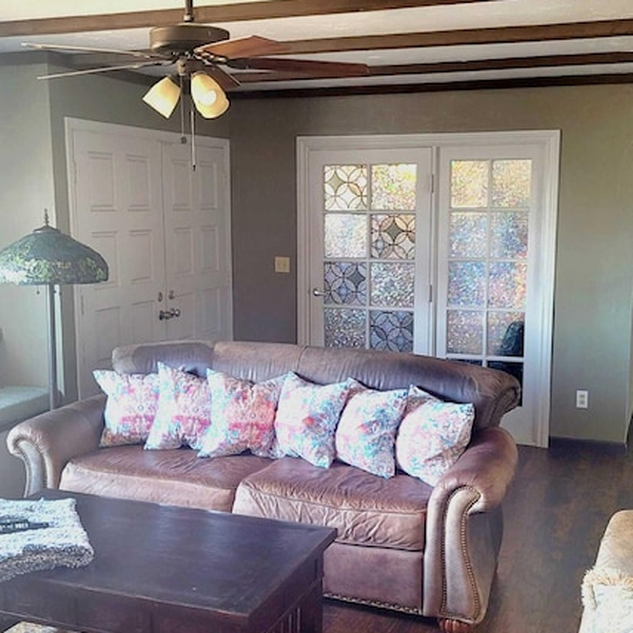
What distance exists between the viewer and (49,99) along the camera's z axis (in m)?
4.68

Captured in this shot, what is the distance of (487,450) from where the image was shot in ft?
11.2

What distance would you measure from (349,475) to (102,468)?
108 centimetres

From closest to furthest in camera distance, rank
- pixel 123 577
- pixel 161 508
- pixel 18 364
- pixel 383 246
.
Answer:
pixel 123 577 < pixel 161 508 < pixel 18 364 < pixel 383 246

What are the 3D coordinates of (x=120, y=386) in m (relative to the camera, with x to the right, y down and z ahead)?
(-0.92, 0.33, 4.11)

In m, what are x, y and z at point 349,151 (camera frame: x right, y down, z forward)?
(0.23, -1.13, 6.04)

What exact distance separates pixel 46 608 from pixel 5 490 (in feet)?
6.50

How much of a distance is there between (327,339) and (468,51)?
2.44 m

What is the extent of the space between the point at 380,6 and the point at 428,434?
165 cm

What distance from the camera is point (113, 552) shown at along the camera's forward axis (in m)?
2.77

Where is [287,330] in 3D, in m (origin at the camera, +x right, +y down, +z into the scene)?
(-0.21, 0.10, 6.41)

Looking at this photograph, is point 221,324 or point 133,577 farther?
point 221,324

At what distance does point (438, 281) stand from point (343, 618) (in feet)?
9.78

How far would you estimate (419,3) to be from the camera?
10.6 feet

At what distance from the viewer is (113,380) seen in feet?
13.6

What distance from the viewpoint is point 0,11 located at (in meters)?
3.64

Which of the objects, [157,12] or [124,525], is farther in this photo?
[157,12]

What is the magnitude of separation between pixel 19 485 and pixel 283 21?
2.68 m

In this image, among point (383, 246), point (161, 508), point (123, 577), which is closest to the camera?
point (123, 577)

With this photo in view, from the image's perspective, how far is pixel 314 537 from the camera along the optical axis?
290 cm

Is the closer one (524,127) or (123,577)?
(123,577)

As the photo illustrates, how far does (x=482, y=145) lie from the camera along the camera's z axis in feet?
18.6

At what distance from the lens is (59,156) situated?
15.6ft
